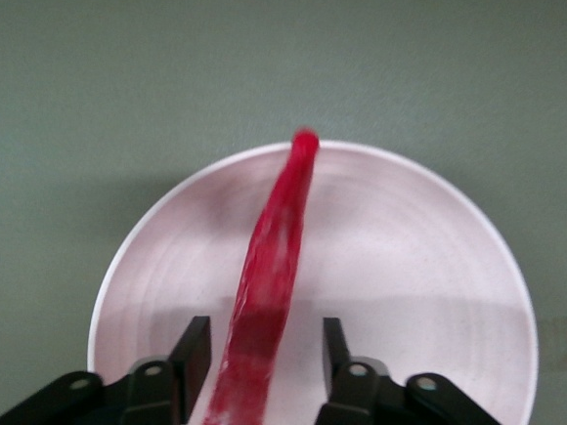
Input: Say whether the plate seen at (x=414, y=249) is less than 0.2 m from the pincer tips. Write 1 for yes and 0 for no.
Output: 1
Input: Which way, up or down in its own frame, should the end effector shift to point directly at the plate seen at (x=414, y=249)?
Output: Up.
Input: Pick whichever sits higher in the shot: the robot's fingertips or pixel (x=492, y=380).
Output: The robot's fingertips.
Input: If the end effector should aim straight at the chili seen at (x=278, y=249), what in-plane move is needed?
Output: Right by 0.005 m; up by 0.038 m.
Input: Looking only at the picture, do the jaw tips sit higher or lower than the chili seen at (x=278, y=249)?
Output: Lower.
